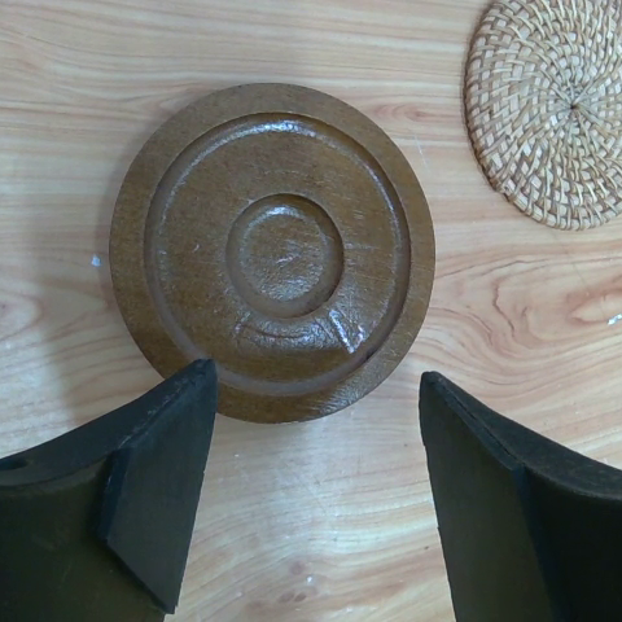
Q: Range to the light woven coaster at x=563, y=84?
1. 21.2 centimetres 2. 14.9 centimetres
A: 1.
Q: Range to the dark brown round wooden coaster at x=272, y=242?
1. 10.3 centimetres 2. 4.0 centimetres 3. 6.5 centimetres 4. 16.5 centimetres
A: 4.
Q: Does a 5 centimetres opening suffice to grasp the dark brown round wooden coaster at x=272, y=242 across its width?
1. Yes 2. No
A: 2.
